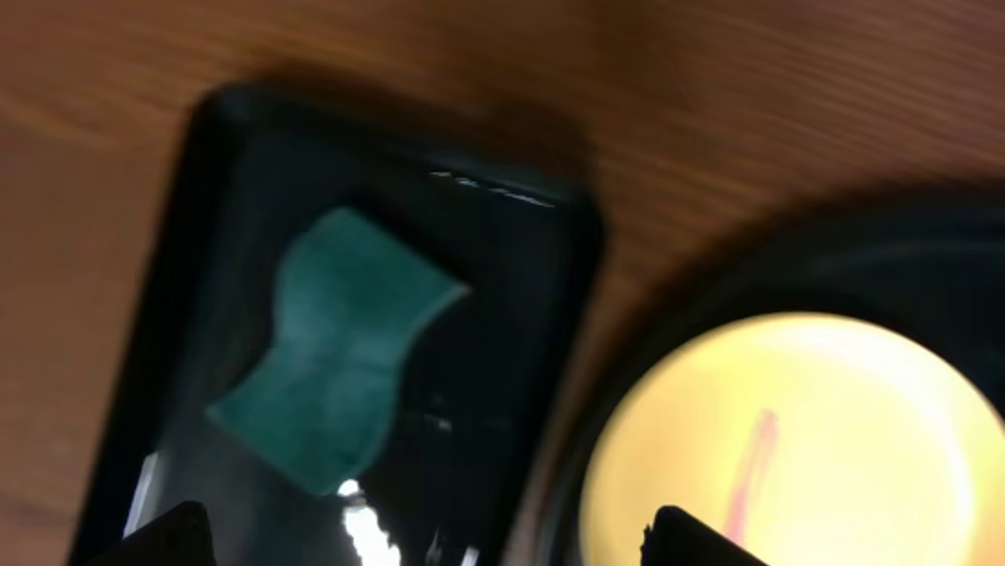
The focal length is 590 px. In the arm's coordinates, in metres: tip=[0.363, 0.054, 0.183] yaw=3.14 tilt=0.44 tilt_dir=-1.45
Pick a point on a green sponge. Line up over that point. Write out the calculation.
Green sponge: pixel (361, 291)
Spot straight below the gripper: (449, 390)
Error right in the image ≈ -0.038 m
Error up in the image ≈ 0.046 m
Image right, in the arm's axes = (cos(yaw), sin(yaw)) = (cos(3.14), sin(3.14)) = (-1.000, 0.002)
Image up, in the arm's axes = (-sin(yaw), cos(yaw)) = (-0.002, -1.000)
Move = error right * image right + error up * image up = -0.038 * (-1.000, 0.002) + 0.046 * (-0.002, -1.000) = (0.038, -0.046) m
Goal = tip + move = (0.363, 0.054) + (0.038, -0.046) = (0.401, 0.008) m
Length of the move = sqrt(0.038^2 + (-0.046)^2) = 0.060 m
Lined up before moving (within 0.02 m)? 0.060 >= 0.02, so no
